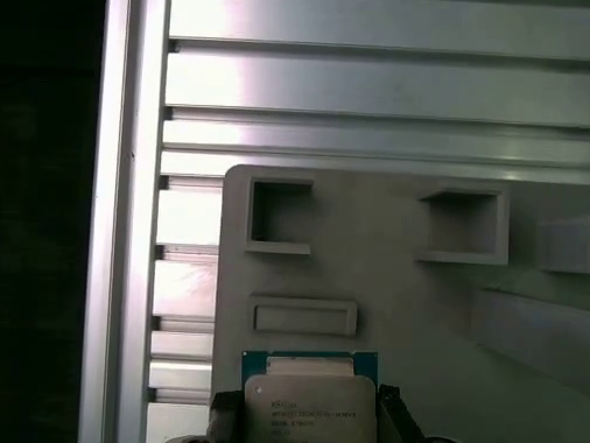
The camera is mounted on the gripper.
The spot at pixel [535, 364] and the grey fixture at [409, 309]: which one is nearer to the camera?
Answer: spot at pixel [535, 364]
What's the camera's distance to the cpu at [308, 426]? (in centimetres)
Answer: 14.5
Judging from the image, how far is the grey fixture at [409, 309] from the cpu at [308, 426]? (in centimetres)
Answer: 12.7
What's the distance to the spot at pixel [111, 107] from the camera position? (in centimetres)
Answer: 26.0
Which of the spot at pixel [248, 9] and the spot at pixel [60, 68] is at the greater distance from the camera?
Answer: spot at pixel [60, 68]
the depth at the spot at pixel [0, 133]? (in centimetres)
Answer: 105.6
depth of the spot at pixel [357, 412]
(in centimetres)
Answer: 14.7
